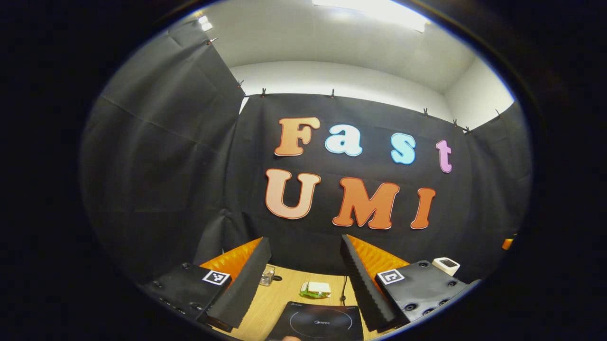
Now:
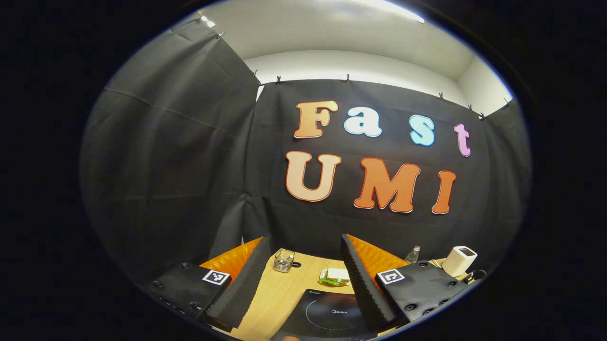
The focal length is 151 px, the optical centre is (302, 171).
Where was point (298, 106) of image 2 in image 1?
[281, 122]
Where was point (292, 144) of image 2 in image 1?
[273, 161]
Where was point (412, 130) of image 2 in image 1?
[393, 149]
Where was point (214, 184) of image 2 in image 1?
[194, 199]
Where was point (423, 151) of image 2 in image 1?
[403, 169]
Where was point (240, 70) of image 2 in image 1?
[226, 81]
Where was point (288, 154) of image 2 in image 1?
[268, 172]
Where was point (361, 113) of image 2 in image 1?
[343, 132]
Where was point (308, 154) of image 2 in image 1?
[288, 172]
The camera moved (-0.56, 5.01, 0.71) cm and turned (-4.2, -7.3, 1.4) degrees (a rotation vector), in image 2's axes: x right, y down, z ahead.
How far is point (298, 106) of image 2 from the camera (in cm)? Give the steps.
Match in image 1: (281, 122)
Lens distortion: too large to triangulate
Depth by eye ≈ 88.4 cm
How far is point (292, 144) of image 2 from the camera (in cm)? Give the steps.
Match in image 1: (273, 161)
Lens distortion: small
With the camera's turn undone = (273, 161) rotated by (4.2, 7.3, -1.4) degrees = (292, 151)
Parallax in y = 151 − 144 = 7 px, too small to triangulate
Depth by eye ≈ 88.8 cm
